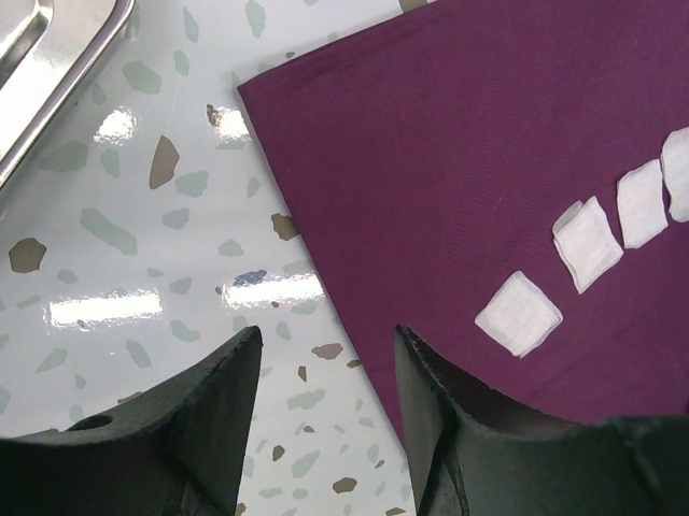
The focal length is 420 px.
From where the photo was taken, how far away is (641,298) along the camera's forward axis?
14.55 inches

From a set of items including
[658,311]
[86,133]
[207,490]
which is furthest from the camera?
[658,311]

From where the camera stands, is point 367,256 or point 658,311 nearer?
point 367,256

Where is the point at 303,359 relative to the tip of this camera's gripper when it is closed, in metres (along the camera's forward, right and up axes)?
(0.124, -0.023, -0.039)

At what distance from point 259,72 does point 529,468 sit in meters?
0.22

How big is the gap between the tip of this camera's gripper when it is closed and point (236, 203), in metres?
0.12

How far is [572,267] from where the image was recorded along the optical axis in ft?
1.08

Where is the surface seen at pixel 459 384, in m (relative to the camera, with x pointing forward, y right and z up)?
(0.092, 0.024, -0.027)

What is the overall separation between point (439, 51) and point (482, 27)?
0.108 ft

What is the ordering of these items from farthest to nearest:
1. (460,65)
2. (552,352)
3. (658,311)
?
1. (658,311)
2. (552,352)
3. (460,65)

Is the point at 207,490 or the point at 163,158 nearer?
the point at 207,490

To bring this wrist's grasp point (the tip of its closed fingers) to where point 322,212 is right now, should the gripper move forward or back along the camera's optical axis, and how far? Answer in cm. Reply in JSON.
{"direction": "forward", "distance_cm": 10.0}

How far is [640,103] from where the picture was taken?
1.015 feet

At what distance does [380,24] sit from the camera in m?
0.23

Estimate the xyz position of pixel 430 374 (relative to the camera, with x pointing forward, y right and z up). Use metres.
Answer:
(0.098, 0.018, -0.026)

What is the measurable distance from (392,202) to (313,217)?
0.167 ft

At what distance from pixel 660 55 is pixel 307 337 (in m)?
0.33

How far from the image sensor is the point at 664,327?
39.3cm

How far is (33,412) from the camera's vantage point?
225 millimetres

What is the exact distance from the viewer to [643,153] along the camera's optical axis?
32.4 centimetres

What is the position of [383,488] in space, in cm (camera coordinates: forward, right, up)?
(32.7, 2.5, -17.8)

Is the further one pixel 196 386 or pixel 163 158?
pixel 163 158

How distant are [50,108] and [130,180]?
0.06 metres

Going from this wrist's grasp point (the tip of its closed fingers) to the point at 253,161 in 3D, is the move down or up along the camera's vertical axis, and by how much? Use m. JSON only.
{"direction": "up", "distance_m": 0.079}

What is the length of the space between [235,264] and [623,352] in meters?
0.36

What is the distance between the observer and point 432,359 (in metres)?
0.11

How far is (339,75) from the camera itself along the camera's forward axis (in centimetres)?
23.1
